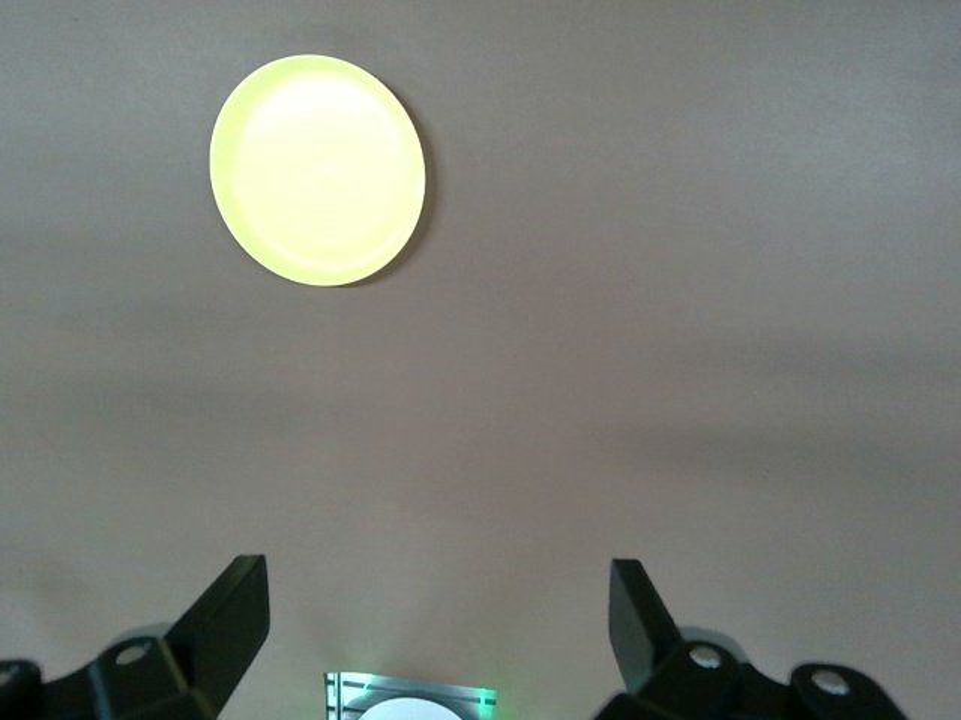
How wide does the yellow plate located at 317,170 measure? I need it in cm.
18.5 centimeters

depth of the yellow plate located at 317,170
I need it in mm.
496 millimeters

